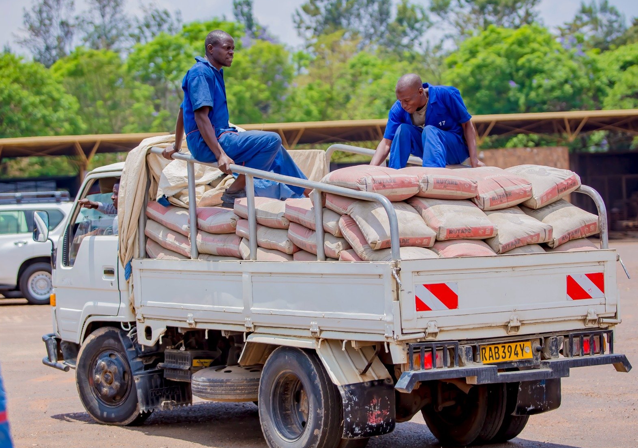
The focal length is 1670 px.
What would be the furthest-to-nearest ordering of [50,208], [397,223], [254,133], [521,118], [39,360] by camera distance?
[521,118] > [50,208] > [39,360] > [254,133] > [397,223]

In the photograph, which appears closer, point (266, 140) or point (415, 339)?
point (415, 339)

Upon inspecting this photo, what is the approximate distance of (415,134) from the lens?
507 inches

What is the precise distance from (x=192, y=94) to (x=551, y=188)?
302 centimetres

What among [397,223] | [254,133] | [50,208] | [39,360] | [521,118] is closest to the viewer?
[397,223]

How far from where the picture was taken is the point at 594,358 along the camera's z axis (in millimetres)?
10111

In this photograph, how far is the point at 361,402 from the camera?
9446mm

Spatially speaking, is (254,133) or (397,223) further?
(254,133)

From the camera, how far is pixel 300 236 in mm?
10273

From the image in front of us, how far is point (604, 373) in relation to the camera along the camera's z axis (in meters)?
16.5

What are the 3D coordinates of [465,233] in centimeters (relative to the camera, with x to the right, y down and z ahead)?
(84, 5, 964)

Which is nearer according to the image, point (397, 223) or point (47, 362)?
point (397, 223)

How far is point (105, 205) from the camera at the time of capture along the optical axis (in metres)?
14.2

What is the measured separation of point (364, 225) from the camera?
9.35 metres

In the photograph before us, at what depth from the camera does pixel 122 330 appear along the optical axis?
13422 mm

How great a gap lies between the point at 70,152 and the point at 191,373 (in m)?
45.7

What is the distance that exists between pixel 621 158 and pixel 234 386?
54.4 m

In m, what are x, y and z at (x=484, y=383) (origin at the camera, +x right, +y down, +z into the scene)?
(0.94, 0.91, 9.51)

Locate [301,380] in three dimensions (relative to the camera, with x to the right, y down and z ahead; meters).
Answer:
(-0.10, 0.94, 10.09)

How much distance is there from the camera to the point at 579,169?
64.4 meters

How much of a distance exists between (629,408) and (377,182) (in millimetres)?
4595

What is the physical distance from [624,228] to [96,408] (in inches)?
1963

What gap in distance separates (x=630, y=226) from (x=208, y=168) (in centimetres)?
5091
